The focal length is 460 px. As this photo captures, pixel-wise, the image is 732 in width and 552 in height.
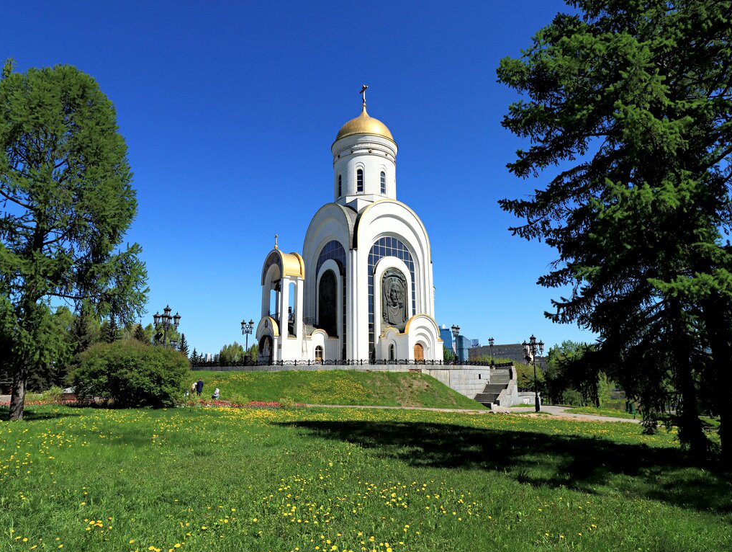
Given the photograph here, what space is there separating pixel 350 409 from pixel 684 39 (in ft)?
59.5

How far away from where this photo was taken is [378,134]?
45.0 m

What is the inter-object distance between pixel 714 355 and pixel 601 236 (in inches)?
131

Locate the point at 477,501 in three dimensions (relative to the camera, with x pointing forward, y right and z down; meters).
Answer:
(6.40, 1.55, 3.13)

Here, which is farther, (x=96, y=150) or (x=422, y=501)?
(x=96, y=150)

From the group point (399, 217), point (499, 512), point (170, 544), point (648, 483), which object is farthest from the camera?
point (399, 217)

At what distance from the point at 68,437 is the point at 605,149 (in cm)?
1332

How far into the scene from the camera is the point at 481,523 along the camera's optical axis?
5604 mm

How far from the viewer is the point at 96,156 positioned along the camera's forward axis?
1463 cm

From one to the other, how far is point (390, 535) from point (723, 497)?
17.9ft

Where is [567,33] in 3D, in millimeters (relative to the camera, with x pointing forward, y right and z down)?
(10101, 4431, -5322)

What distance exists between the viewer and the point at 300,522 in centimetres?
543

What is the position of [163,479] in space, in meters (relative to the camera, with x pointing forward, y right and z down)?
(7.17, -3.14, 3.16)

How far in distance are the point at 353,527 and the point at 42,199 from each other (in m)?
13.1

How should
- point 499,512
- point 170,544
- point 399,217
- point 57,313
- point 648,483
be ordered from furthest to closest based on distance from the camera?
1. point 399,217
2. point 57,313
3. point 648,483
4. point 499,512
5. point 170,544

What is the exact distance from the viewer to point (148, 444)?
32.6 ft

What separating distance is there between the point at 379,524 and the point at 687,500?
489 cm

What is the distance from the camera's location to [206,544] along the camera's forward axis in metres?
4.80

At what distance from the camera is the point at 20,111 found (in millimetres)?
13102

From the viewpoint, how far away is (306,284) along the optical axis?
44.1 m

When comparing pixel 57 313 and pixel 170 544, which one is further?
pixel 57 313

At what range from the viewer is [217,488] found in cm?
674

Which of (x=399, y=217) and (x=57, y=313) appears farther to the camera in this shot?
(x=399, y=217)
